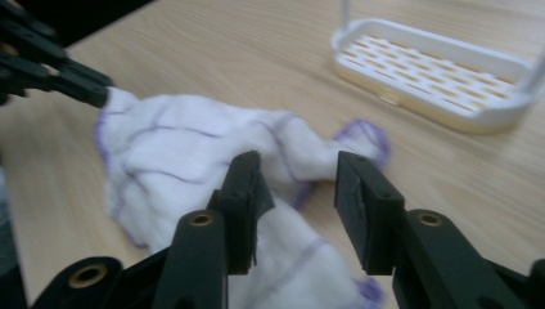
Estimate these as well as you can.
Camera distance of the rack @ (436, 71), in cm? Depth: 23.3 cm.
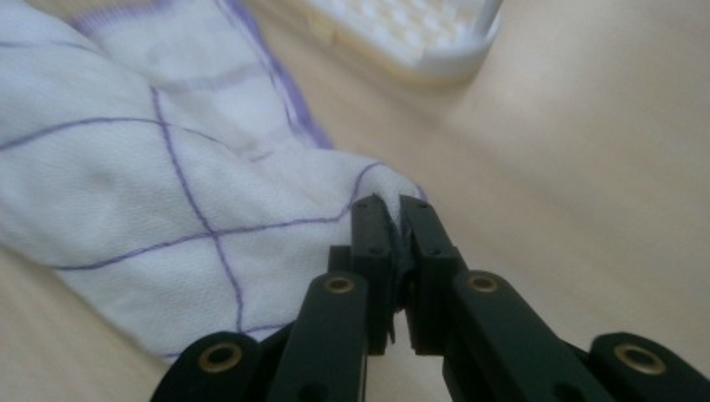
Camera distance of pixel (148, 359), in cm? Depth: 10.7 cm.
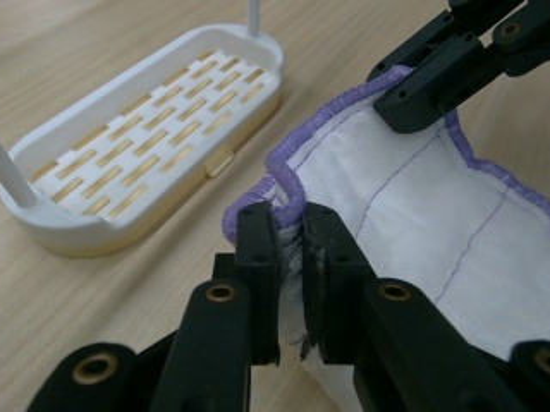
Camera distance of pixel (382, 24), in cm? Depth: 29.0 cm.
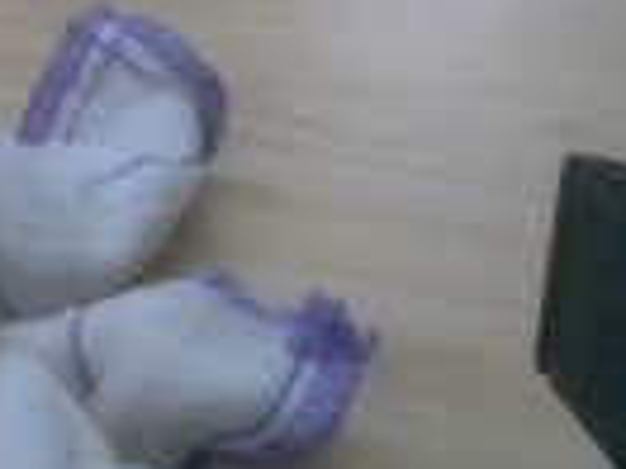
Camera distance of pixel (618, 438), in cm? Depth: 9.7 cm.
